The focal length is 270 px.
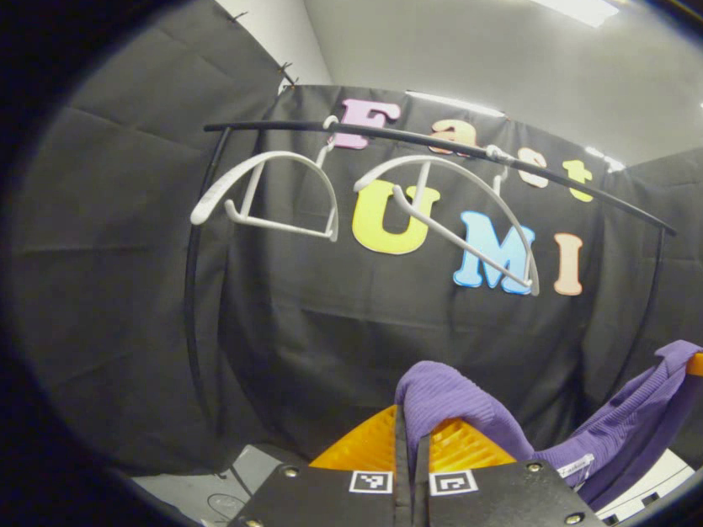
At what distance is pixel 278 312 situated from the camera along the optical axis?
3.046 feet

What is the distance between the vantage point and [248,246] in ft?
3.164

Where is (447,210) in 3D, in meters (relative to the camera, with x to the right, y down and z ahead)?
(0.379, -0.248, 1.011)

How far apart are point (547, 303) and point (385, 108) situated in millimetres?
1174

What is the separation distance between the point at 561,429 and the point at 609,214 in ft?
3.807

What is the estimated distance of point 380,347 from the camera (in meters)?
0.869

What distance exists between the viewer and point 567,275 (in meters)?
0.835

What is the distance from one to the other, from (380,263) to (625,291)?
97.5 centimetres

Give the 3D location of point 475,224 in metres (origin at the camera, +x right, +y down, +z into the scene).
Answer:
(0.478, -0.179, 0.960)

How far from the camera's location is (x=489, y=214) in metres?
0.991

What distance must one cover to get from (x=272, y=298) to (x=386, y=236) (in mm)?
496

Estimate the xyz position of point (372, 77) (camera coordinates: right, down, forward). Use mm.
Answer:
(86, -2016, 1982)

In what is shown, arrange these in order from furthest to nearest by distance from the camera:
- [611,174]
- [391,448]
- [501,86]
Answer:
[501,86] > [611,174] > [391,448]

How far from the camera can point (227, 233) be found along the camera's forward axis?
978mm

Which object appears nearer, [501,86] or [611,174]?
[611,174]

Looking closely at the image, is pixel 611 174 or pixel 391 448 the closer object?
pixel 391 448

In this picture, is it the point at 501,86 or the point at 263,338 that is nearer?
the point at 263,338

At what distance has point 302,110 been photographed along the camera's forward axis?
1.034m

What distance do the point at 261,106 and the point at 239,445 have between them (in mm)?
1715

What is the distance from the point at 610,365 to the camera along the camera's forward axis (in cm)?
57.8

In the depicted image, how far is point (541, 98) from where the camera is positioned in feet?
4.949

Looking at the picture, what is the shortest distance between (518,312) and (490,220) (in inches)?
17.56

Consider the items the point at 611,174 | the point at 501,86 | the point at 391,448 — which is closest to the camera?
the point at 391,448
